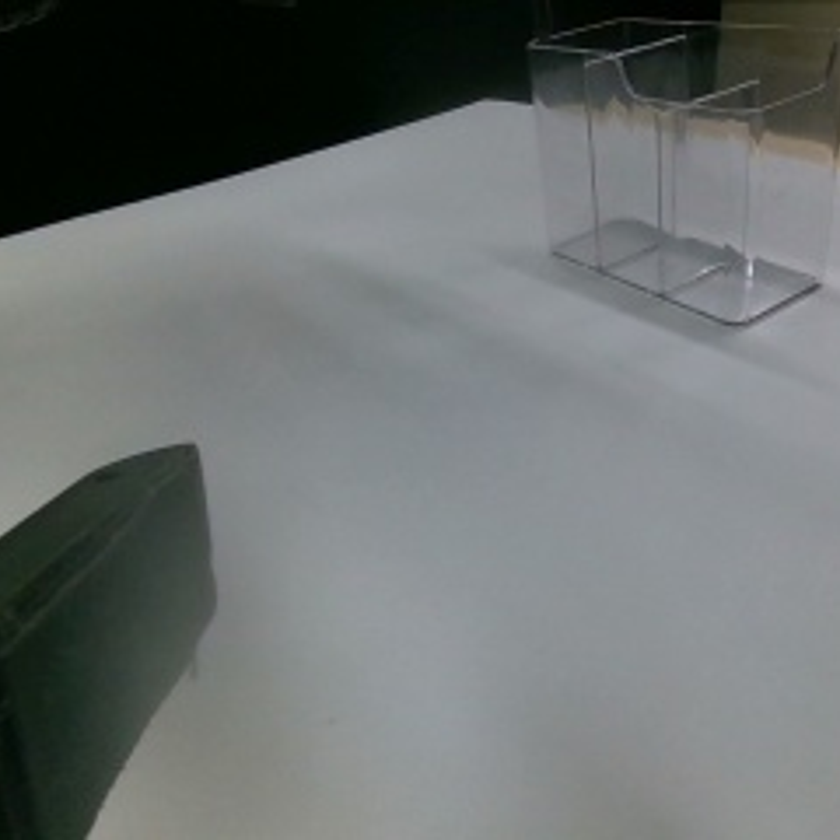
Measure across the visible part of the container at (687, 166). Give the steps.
Physical span: about 13.0 cm
Edges: (541, 164), (835, 179)
Apparent span = sqrt((835 - 541)^2 + (179 - 164)^2) = 294 px
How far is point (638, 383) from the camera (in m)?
0.281
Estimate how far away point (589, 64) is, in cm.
30.4
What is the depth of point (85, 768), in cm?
6.5
